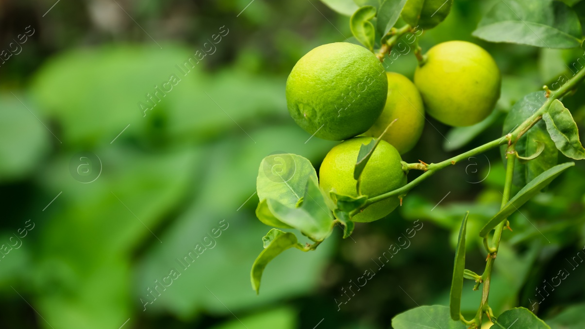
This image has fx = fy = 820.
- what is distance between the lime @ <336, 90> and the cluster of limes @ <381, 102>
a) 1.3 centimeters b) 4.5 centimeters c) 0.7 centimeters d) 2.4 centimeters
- d
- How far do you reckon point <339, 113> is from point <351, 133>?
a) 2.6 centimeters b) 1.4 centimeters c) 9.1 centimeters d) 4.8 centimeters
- b
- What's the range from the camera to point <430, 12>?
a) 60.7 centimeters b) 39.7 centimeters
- b
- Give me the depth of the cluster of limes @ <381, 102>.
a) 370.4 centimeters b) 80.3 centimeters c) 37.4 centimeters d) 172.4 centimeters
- c
